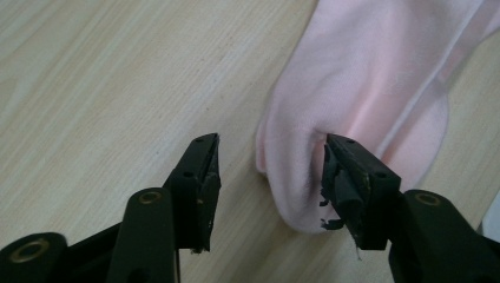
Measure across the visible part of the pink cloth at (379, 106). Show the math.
Physical size ≈ 8.5 cm
Endpoints: (288, 62), (443, 137)
Apparent size = √((443 − 288)² + (137 − 62)²) = 172 px
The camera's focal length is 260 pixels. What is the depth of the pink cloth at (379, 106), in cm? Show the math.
Depth = focal length × physical size / apparent size = 260 × 8.5 / 172 = 12.8 cm
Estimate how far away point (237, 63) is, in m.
0.14
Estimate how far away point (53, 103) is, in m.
0.14
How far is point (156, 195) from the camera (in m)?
0.07
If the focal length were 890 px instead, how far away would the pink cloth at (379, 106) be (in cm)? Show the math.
Depth = focal length × physical size / apparent size = 890 × 8.5 / 172 = 44.0 cm
